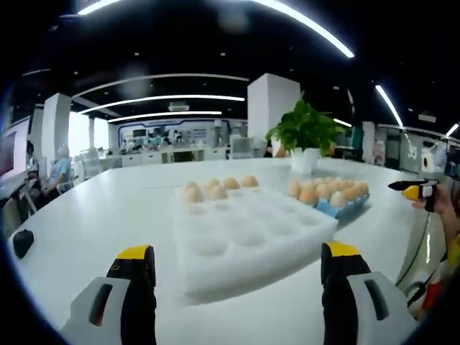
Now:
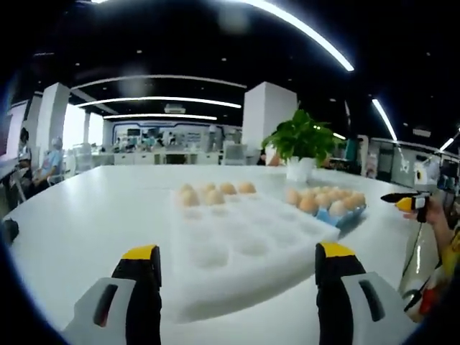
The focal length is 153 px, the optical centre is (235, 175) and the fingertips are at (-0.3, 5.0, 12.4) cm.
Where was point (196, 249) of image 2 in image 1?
[200, 243]
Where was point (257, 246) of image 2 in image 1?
[256, 238]
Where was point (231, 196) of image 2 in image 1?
[234, 191]
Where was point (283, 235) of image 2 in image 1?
[283, 227]
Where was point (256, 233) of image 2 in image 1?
[257, 226]
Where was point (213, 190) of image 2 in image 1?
[217, 186]
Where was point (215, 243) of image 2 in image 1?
[217, 236]
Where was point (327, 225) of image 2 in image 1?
[326, 216]
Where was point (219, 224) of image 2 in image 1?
[222, 219]
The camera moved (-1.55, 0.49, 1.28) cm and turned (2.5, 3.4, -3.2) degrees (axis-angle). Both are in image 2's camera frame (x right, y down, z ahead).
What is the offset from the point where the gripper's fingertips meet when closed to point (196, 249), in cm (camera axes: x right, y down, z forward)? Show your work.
Match in image 1: (200, 243)
Lens distortion: too large to triangulate
Depth by eye ≈ 15.7 cm
Right of the camera ≈ -4.4 cm
Down from the camera ≈ 8.6 cm
Offset = (right, down, depth) - fingertips = (-4.4, 8.6, 15.7) - (-0.3, 5.0, 12.4) = (-4.1, 3.6, 3.3) cm
Is that point where the fingertips would close? no
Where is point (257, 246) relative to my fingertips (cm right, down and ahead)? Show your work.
Match in image 1: (256, 238)
Lens distortion: small
Corrected for the turn = (256, 238) rotated by (-2.5, -3.4, 3.2) degrees = (243, 246)
Disparity in x = 243 - 257 = -14 px
Pixels from centre = 243 - 235 = 8 px
Depth = (focal length × move right - pixels from centre × move ahead) / disparity = (153 × (-1.55) - 8 × 1.28) / (-14) = (-237.15 - 10.24) / (-14) = -247.39 / (-14) = 17.7 cm
Right of the camera ≈ 2.8 cm
Down from the camera ≈ 9.1 cm
Offset = (right, down, depth) - fingertips = (2.8, 9.1, 17.7) - (-0.3, 5.0, 12.4) = (3.1, 4.1, 5.3) cm
Is that point where the fingertips would close? no
